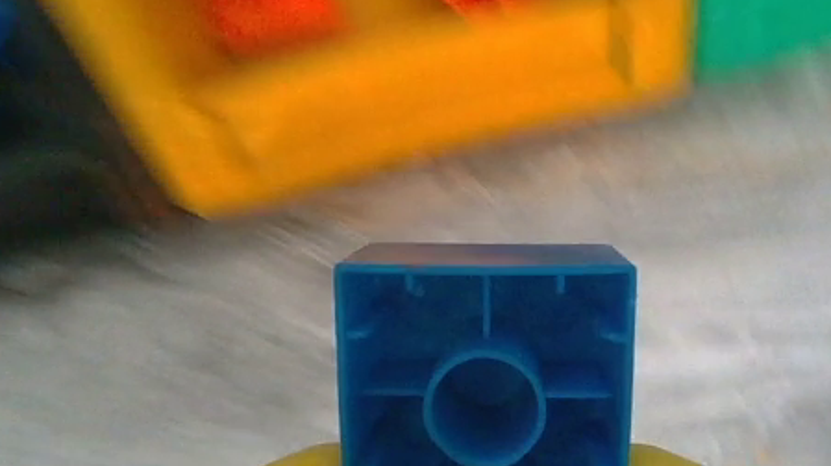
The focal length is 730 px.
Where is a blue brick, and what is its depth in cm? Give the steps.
Location: (487, 355)
Endpoints: (343, 452), (628, 452)
Apparent size = 628 - 343 = 285 px
Real size: about 2.9 cm
Depth = focal length * real size / apparent size = 730 * 2.9 / 285 = 7.4 cm
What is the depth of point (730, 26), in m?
0.160
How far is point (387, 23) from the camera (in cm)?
20.0
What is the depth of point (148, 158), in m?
0.154
